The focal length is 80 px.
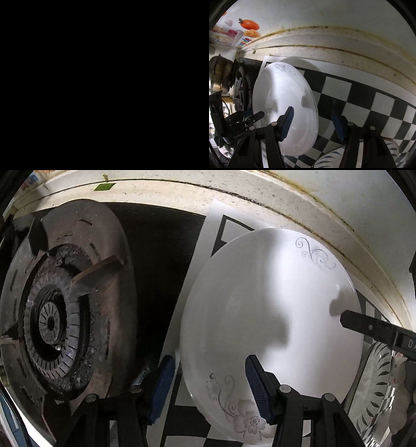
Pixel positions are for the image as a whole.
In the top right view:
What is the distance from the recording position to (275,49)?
19.5 centimetres

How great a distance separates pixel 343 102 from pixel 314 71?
0.072 m

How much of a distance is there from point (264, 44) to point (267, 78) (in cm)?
12.2

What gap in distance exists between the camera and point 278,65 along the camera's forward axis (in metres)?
0.141

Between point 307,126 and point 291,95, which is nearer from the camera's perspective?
point 307,126

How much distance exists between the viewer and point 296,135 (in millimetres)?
147

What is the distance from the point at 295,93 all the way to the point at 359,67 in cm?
12.3

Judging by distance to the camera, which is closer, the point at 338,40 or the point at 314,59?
the point at 338,40

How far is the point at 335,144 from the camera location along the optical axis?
115 mm

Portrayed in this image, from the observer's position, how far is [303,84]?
0.377ft

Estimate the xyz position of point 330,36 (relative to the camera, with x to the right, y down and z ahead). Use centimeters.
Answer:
(2.7, -7.2, 9.4)

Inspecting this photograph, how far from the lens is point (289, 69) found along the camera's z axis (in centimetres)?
12.7

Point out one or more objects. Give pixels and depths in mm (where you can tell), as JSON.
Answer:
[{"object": "fruit sticker", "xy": [248, 25]}, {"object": "checkered mat", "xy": [357, 103], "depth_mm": 106}, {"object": "metal pot", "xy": [219, 75]}]

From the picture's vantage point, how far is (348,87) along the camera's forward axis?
113 millimetres

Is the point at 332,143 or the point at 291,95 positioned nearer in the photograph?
the point at 332,143

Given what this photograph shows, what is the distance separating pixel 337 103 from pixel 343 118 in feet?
0.123

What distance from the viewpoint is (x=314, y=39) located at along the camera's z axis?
11.6 centimetres

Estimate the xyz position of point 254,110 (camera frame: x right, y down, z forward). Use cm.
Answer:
(-16.9, 6.7, 18.4)
